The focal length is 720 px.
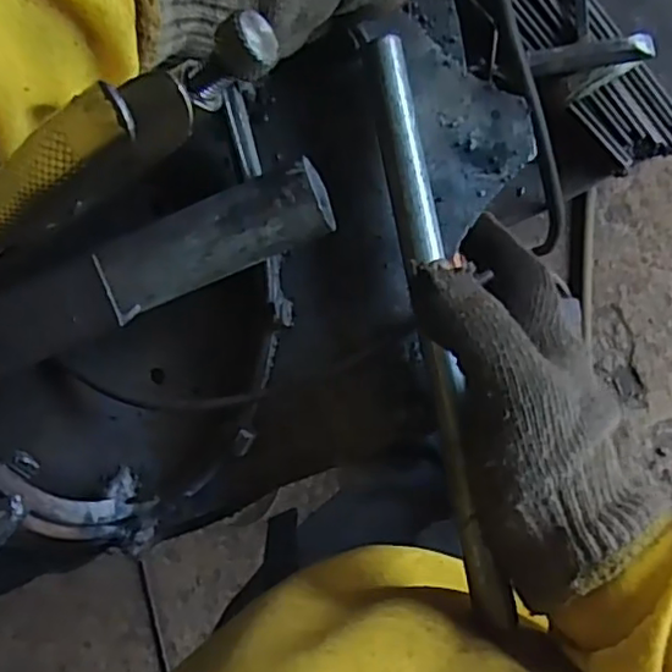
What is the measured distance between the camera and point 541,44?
575mm

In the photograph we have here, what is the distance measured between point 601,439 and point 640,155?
411mm

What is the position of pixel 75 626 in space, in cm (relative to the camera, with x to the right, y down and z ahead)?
(-47.1, 52.4, 129.6)

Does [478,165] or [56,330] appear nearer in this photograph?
[56,330]

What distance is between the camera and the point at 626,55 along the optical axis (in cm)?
56.1

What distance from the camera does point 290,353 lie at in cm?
32.9

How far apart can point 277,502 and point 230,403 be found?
94.7 cm

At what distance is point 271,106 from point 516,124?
110 millimetres

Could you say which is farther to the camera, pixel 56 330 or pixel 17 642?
pixel 17 642

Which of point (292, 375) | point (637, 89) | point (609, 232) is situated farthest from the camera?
point (609, 232)

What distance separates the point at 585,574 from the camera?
250 mm

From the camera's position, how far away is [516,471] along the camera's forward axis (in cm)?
25.0

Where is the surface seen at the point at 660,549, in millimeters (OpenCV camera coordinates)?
(113, 75, 251)

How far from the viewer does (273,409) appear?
331mm

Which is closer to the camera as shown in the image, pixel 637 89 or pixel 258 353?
pixel 258 353

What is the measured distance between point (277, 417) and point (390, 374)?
0.056 m

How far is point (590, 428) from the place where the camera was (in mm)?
255

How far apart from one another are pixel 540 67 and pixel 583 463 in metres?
0.414

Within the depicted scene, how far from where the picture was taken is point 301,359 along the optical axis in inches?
12.93

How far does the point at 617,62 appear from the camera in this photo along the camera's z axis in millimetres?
567

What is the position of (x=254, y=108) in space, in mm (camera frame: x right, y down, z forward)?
(-37, -104, 328)

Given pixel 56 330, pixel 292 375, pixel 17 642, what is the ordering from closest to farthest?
1. pixel 56 330
2. pixel 292 375
3. pixel 17 642

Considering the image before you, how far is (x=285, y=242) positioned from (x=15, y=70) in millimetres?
136
